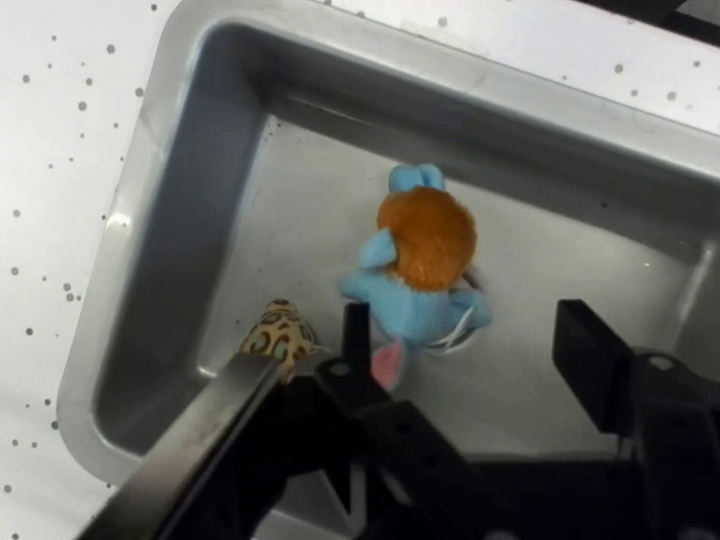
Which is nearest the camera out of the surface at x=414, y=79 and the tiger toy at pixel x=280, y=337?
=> the surface at x=414, y=79
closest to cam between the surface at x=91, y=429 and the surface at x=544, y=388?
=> the surface at x=91, y=429
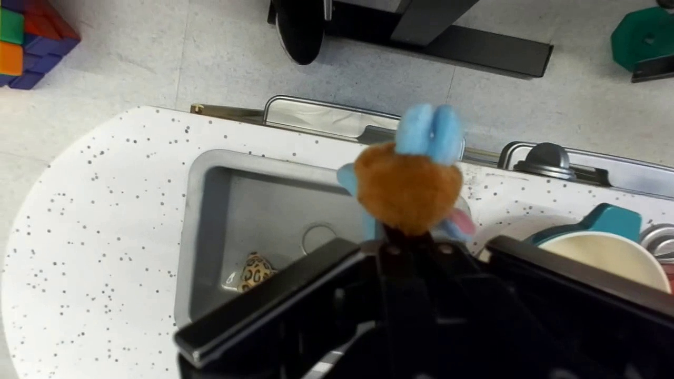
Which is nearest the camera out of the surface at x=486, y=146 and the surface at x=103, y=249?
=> the surface at x=103, y=249
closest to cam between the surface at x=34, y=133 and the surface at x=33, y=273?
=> the surface at x=33, y=273
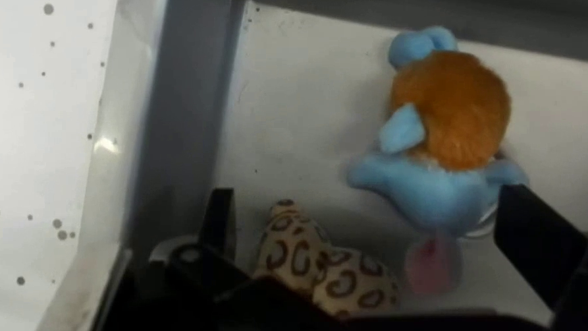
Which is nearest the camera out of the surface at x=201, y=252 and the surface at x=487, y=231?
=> the surface at x=201, y=252
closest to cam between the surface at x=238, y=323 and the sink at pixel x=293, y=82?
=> the surface at x=238, y=323
